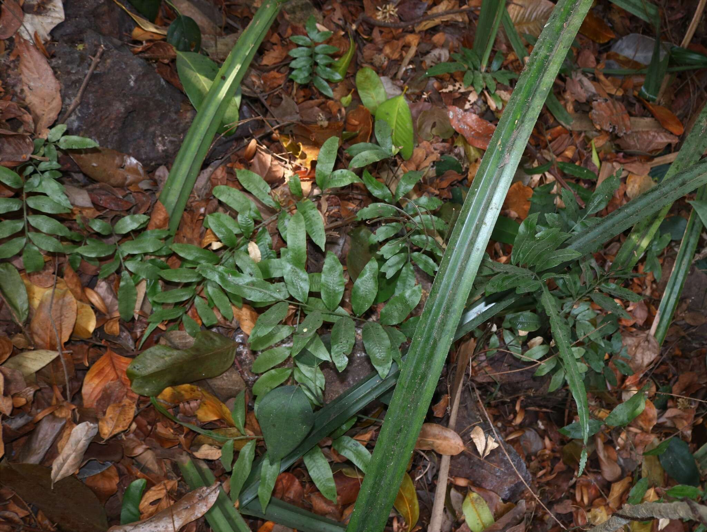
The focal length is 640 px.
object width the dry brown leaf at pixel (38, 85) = 4.0 cm.
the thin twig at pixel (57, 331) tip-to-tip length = 15.0 cm.
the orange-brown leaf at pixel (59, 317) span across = 4.3 cm.
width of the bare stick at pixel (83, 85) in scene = 0.6 cm.
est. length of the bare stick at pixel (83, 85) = 9.8 cm.
